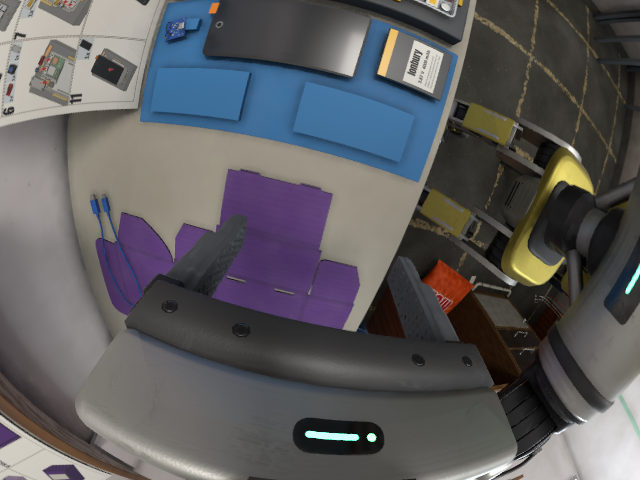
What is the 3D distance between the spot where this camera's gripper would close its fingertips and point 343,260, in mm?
153

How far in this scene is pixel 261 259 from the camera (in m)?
0.30

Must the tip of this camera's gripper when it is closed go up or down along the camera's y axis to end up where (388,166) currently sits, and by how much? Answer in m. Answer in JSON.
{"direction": "up", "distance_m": 0.085}

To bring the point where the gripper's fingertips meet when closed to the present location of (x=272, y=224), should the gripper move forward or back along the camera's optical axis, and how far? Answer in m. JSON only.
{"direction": "forward", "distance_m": 0.126}

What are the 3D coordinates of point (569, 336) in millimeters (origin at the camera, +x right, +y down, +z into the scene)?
(229, 89, 122)

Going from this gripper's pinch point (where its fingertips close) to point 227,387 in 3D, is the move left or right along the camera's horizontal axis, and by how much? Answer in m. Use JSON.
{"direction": "left", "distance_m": 0.020}

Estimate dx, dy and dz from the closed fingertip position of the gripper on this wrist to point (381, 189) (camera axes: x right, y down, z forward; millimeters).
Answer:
(68, -63, 107)

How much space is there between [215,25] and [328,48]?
0.12 meters

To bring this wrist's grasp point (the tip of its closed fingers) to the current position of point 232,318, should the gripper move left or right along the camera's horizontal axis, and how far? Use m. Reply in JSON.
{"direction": "left", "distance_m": 0.024}

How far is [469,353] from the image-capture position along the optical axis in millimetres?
66

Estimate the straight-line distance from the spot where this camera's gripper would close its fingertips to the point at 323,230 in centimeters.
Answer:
12.9

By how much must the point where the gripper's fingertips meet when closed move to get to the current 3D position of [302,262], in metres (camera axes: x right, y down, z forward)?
(-0.023, 0.022, 0.149)

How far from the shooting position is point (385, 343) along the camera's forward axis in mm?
64

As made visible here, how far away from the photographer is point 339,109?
0.695ft

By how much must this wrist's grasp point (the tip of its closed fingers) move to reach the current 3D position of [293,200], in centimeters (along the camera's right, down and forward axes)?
(-3.0, -5.0, 11.2)

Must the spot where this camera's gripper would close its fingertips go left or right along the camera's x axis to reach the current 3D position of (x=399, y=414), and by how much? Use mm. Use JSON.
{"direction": "right", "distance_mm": 17}

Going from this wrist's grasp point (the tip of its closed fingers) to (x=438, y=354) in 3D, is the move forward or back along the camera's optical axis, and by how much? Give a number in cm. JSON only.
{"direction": "back", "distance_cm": 8.9}

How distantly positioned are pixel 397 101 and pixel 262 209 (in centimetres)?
19.1

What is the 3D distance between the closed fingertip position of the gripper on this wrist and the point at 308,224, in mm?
128

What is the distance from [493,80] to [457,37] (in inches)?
42.99
